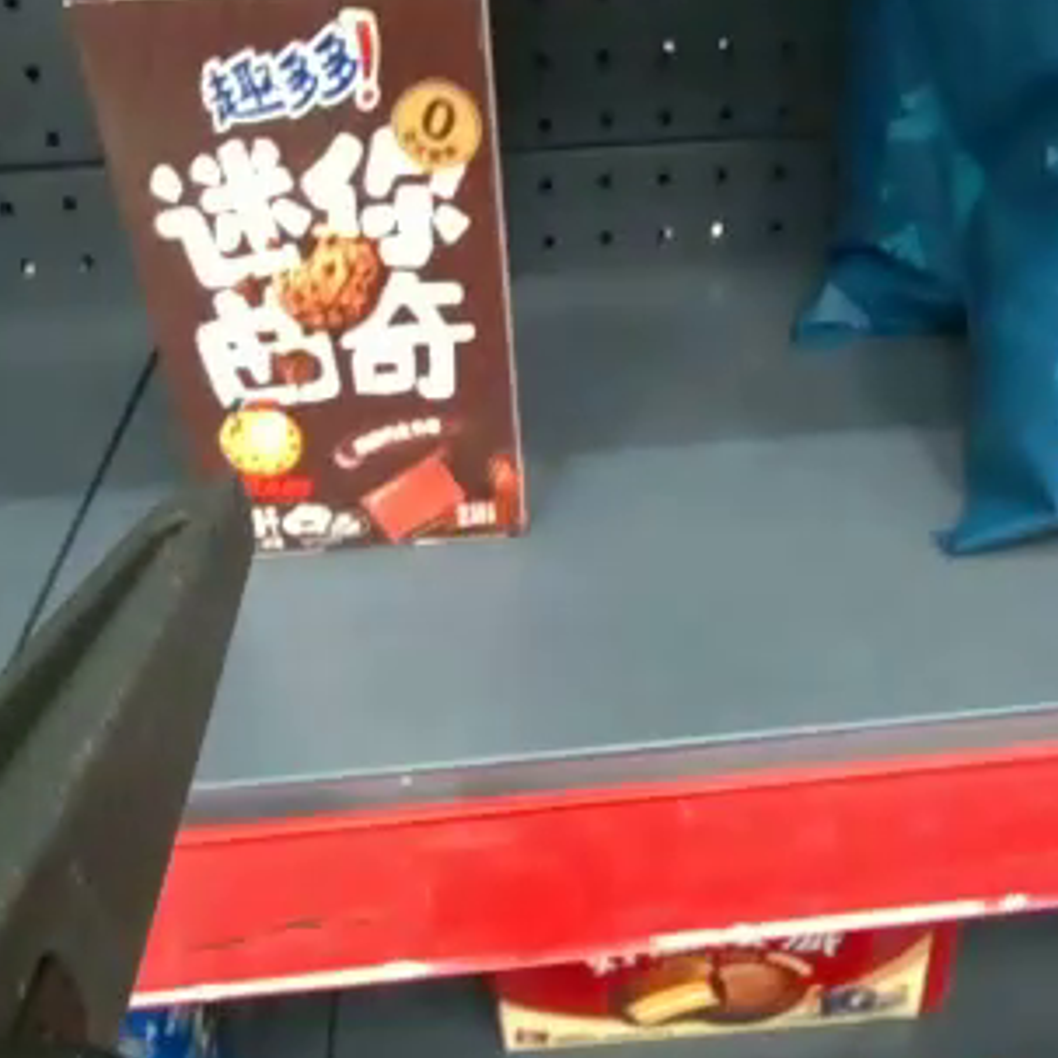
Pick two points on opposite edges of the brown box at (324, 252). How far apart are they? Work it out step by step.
Real size ≈ 9.4 cm
Edge pixels: (140, 267), (506, 239)
Size in pixels = √((506 - 140)² + (267 - 239)²) = 367 px
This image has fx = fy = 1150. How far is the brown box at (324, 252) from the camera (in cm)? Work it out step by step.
Distance from the camera = focal length × real size / size in pixels = 1150 × 9.4 / 367 = 29.5 cm
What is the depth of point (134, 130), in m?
0.273
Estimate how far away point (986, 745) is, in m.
0.277
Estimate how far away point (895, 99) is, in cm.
41.1
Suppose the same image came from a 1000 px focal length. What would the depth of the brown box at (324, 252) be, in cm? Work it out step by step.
Distance from the camera = focal length × real size / size in pixels = 1000 × 9.4 / 367 = 25.6 cm
